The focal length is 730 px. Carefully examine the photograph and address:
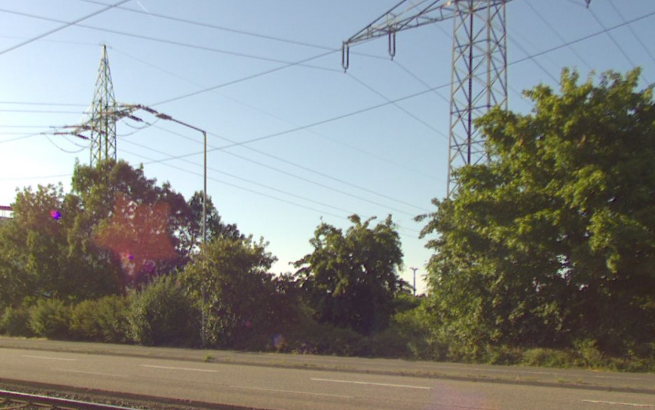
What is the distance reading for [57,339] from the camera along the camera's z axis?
33.0 meters

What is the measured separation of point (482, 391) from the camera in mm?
15663

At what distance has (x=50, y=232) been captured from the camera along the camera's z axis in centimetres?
4351

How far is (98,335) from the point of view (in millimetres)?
30958

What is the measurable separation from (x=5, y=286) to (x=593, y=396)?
37170 mm

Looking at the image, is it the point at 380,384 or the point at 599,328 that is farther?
the point at 599,328

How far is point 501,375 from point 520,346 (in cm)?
392

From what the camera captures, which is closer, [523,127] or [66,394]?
[66,394]

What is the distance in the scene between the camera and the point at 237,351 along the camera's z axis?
26690mm

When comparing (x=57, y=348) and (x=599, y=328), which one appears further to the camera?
(x=57, y=348)

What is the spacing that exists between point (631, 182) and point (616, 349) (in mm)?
4505

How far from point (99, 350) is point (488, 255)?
51.6 ft

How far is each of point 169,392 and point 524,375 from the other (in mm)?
9920

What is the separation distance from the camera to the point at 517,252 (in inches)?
816

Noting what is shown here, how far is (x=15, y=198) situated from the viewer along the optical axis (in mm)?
45377

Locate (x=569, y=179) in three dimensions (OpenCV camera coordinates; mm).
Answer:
(5990, -534, 19966)

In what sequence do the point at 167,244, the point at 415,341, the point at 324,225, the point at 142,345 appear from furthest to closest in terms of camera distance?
the point at 167,244 → the point at 324,225 → the point at 142,345 → the point at 415,341

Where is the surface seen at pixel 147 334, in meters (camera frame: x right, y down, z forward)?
(-7.38, 5.13, 28.94)

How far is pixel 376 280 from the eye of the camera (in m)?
36.4

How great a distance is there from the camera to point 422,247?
24.8 m

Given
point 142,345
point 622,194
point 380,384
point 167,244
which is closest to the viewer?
point 380,384

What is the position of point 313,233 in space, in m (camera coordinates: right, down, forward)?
(-0.79, 1.41, 37.64)

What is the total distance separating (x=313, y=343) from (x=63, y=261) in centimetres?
2141
